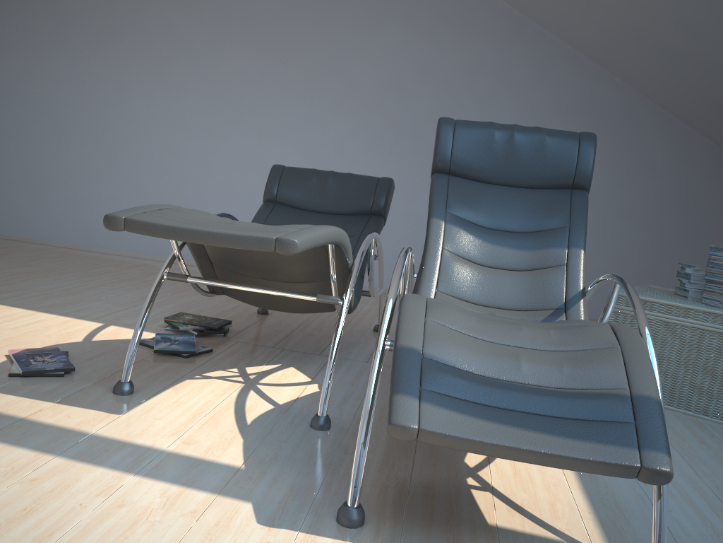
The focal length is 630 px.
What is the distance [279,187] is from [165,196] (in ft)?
8.01

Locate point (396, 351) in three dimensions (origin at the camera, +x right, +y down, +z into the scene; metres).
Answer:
(0.09, 0.21, 1.63)

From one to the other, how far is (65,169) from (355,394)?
4409 mm

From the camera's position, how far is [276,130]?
547cm

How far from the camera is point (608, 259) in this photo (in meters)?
5.16

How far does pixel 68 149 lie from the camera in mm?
5776

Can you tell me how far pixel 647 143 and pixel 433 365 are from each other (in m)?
4.22

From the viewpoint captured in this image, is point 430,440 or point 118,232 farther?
point 118,232

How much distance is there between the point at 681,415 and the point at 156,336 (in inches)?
99.7

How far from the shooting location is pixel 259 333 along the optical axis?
351cm

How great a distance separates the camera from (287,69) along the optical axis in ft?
17.7

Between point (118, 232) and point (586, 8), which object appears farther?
point (118, 232)

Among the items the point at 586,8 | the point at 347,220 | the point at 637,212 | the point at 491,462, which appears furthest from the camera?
the point at 637,212

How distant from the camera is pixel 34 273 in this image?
444cm

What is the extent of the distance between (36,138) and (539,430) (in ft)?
19.0

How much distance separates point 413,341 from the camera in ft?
5.46

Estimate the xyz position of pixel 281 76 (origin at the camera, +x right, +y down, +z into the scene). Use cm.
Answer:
(-69, -168, 541)

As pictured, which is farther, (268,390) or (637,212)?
(637,212)

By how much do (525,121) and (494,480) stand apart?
150 inches

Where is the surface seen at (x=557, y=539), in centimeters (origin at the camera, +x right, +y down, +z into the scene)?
(52, 71, 167)

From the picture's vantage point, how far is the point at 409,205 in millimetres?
5361

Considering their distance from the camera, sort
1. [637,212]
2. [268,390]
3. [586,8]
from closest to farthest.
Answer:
[268,390]
[586,8]
[637,212]

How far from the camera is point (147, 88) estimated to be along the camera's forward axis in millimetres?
5601
